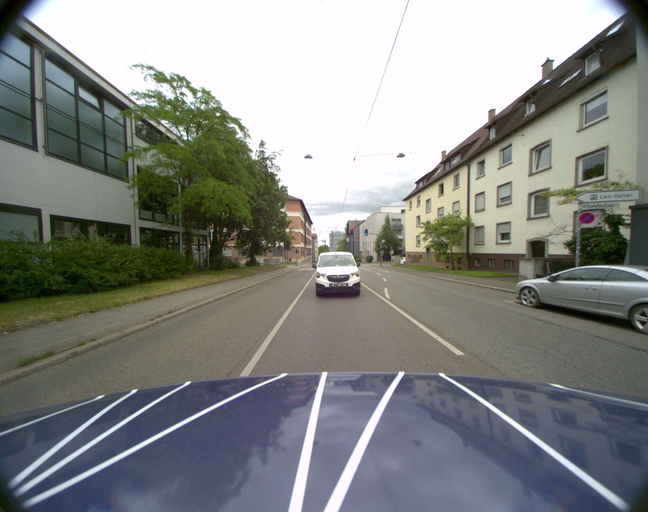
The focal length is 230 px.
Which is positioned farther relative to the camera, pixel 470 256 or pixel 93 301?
pixel 470 256

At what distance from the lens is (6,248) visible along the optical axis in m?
7.81

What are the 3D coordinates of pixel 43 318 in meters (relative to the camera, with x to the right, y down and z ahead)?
(-7.01, 1.49, 5.67)

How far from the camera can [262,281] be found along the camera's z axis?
15.3 metres

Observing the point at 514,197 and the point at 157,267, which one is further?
the point at 514,197

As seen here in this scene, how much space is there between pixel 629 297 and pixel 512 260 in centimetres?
1389

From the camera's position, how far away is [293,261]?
55723mm

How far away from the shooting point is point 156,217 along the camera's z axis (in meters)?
17.4

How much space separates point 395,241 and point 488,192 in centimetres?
3466

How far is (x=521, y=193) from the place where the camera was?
51.7ft

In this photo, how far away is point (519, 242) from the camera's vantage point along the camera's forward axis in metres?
16.0

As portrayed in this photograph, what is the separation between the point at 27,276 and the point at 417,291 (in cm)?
1539

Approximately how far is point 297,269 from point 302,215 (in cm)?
3046

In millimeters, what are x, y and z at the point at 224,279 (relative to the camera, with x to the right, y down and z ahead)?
(-6530, 1385, 14728)

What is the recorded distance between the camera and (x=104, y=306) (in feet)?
23.0

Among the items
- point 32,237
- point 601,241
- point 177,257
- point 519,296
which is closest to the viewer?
point 519,296

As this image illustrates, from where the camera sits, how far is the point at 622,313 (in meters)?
4.88

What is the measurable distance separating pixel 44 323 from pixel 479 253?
993 inches

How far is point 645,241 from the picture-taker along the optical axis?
7464 millimetres

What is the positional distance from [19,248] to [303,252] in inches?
2178

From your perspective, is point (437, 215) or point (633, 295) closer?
point (633, 295)

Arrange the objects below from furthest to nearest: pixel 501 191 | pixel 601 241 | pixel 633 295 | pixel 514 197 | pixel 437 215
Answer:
pixel 437 215
pixel 501 191
pixel 514 197
pixel 601 241
pixel 633 295

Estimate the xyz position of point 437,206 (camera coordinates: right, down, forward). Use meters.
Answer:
(13.66, -6.37, 27.73)
